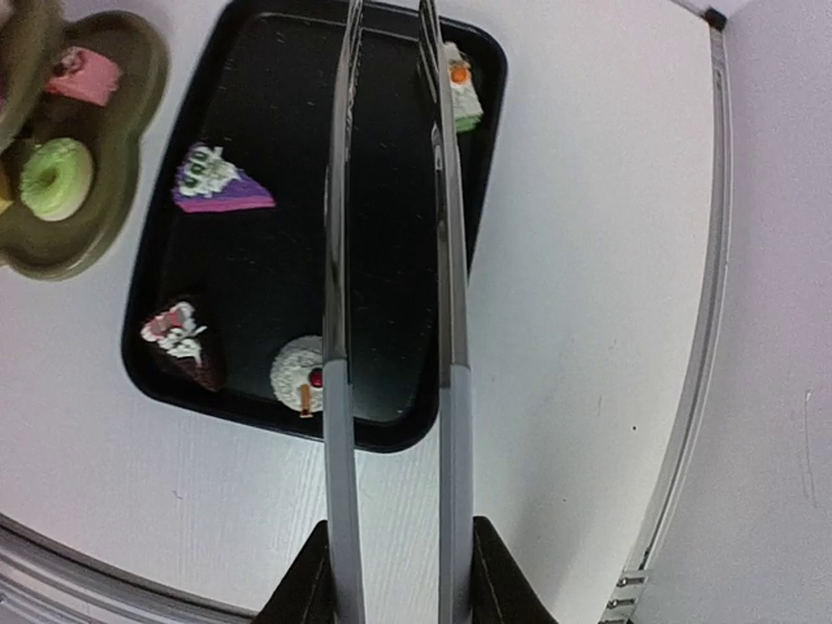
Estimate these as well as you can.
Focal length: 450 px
### How far forward is the small cake @ (183, 341), measured from the fingertips along where the gripper points? Round it.
18 cm.

### Sideways distance, fingertips to the small cake @ (183, 341)? Round it.
15 cm to the left.

